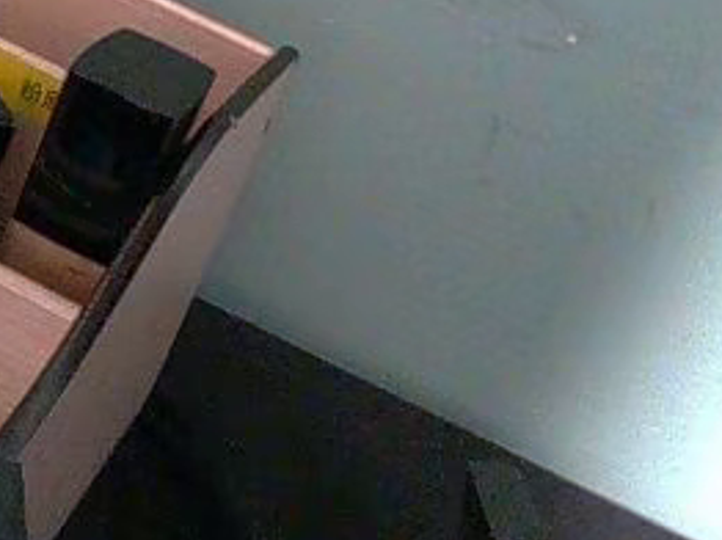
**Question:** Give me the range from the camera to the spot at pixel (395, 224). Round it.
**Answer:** Measured from the camera, the spot at pixel (395, 224) is 43 centimetres away.

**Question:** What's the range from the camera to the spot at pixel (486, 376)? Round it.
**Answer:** The distance between the camera and the spot at pixel (486, 376) comes out to 45 centimetres.

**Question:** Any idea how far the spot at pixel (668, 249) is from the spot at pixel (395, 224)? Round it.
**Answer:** The straight-line distance between the spot at pixel (668, 249) and the spot at pixel (395, 224) is 10 centimetres.

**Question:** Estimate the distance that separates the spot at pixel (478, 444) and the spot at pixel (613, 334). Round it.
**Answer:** The distance separating the spot at pixel (478, 444) and the spot at pixel (613, 334) is roughly 7 centimetres.

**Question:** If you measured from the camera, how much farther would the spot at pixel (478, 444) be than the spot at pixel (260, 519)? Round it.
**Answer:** The front-to-back separation from the spot at pixel (260, 519) back to the spot at pixel (478, 444) is 9 centimetres.

